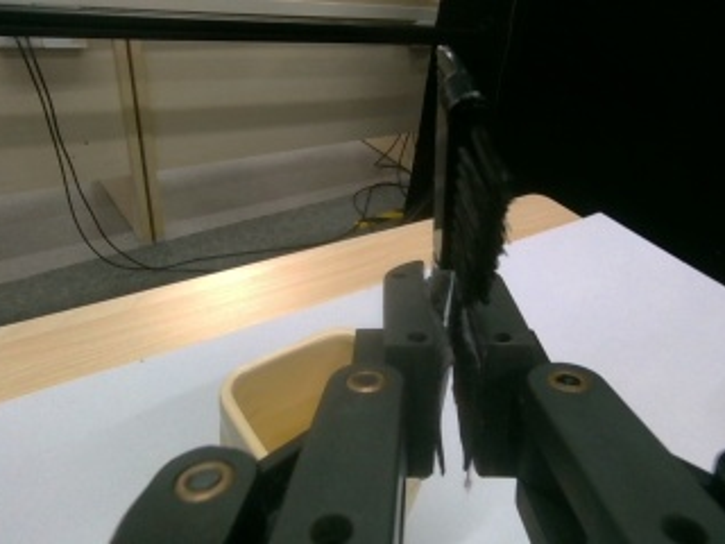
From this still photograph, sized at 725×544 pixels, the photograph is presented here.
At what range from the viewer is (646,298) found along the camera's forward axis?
0.514 metres

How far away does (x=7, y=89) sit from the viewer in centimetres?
110.9

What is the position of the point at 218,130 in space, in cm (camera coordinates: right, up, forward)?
(-42.2, 41.8, 147.7)

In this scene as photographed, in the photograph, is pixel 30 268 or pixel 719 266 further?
pixel 30 268

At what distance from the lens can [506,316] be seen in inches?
3.26

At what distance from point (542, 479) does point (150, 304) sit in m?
0.424

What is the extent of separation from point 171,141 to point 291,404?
1.325m

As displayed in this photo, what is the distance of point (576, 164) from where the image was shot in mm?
1259

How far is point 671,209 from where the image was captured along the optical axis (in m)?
1.054

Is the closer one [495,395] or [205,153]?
[495,395]

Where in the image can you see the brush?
(470, 193)

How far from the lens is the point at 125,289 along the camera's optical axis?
1.385 metres

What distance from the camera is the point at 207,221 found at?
1.686 metres

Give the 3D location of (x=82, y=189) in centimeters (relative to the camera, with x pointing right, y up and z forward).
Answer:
(-74.0, 22.0, 134.7)

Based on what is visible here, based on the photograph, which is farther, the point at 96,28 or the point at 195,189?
the point at 195,189

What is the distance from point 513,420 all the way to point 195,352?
333 mm

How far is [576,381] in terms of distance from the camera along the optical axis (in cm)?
6.9

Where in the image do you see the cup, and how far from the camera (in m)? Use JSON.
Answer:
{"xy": [284, 397], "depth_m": 0.257}

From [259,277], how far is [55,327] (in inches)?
6.68
